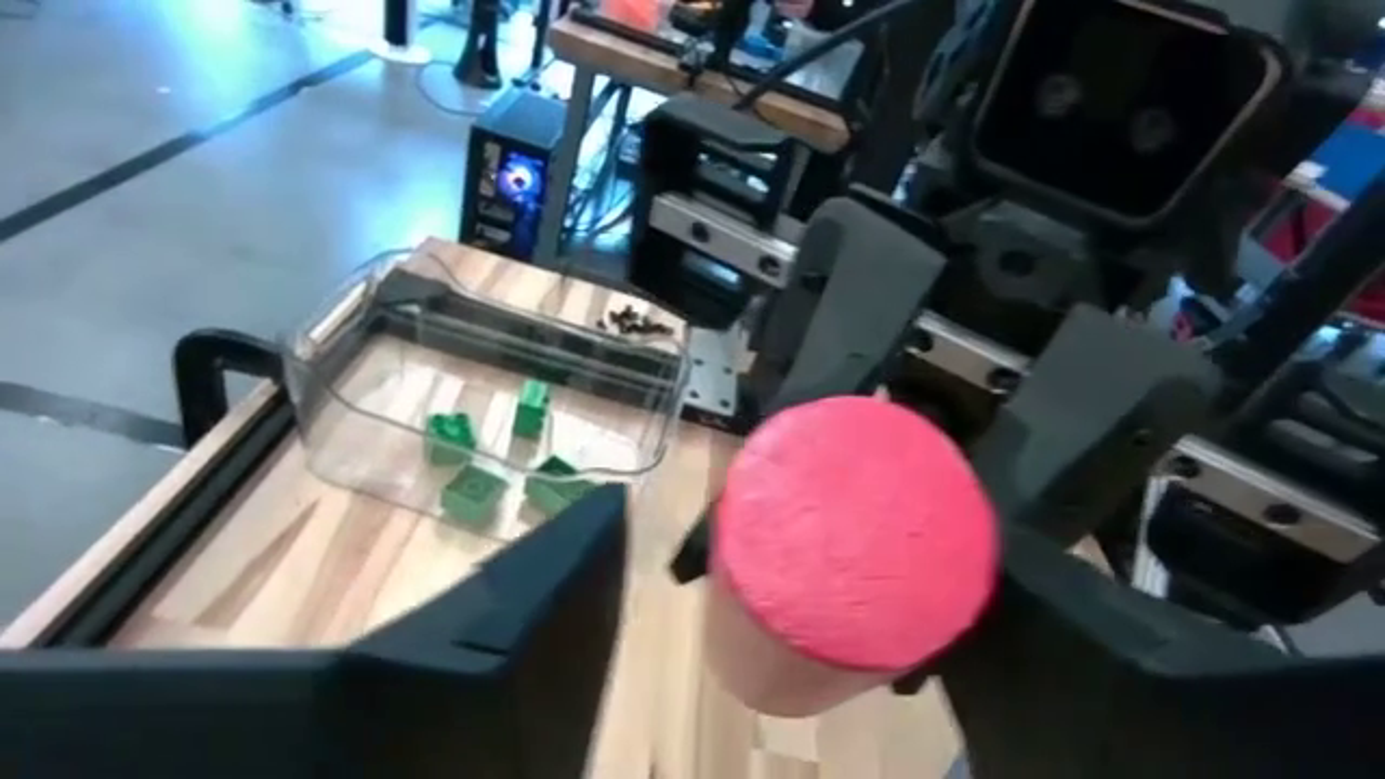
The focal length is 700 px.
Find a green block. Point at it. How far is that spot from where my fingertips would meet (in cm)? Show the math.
Where the fingertips would meet: pixel (764, 518), depth ≈ 11.0 cm
Green block: pixel (531, 410), depth ≈ 56.2 cm
Ahead = object depth − fingertip depth = 56.2 − 11.0 = 45.2 cm
Right of the fingertips ≈ -14.5 cm
Down from the fingertips ≈ -0.8 cm
Total distance = √(ahead² + right² + down²) = √(45.2² + (-14.5)² + (-0.8)²) = 47.5 cm
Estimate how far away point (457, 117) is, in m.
3.120
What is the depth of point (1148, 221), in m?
0.146
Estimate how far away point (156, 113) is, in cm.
239.8
